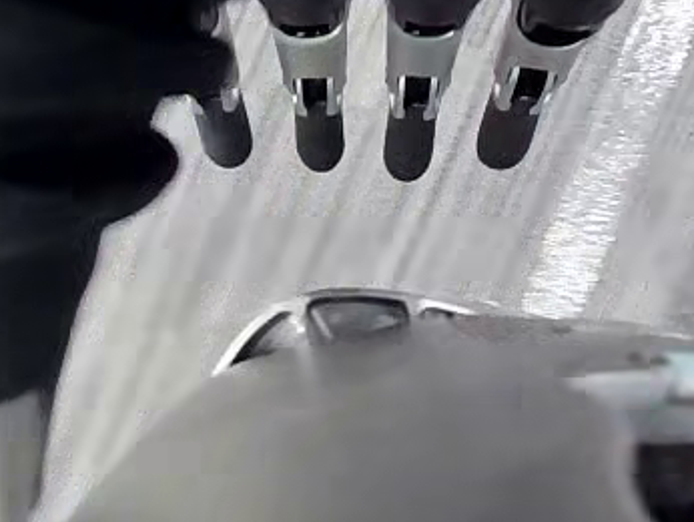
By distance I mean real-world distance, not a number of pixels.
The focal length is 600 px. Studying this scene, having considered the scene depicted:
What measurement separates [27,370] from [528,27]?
10.6cm

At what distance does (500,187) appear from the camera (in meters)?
0.67

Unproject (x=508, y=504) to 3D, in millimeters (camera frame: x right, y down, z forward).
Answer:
(31, 48, 120)

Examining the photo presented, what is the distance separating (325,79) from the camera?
0.15 metres

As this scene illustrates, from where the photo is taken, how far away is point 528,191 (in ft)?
2.17

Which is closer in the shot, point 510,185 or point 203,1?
point 203,1

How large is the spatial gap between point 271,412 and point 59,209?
0.286ft

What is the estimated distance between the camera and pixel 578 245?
0.63 meters

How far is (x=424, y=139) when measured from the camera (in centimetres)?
16.2

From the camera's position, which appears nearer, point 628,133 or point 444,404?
point 444,404

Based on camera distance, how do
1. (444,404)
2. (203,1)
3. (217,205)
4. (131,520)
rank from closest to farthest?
(203,1), (131,520), (444,404), (217,205)

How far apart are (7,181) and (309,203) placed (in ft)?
2.33

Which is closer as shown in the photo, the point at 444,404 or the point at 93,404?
the point at 444,404

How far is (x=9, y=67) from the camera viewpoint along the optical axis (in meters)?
0.05

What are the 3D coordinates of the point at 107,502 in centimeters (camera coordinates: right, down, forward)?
(-4.7, 4.8, 11.6)

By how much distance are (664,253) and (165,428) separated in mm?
577

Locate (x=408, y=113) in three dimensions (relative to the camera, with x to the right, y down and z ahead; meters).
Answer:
(0.015, -0.037, 0.153)

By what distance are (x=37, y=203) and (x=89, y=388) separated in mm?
888

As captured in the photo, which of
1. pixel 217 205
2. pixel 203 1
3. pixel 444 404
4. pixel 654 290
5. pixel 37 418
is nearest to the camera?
pixel 203 1

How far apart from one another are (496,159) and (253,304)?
24.72 inches

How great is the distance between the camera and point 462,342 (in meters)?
0.17

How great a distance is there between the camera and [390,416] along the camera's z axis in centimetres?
13.8

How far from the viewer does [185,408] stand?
0.15m
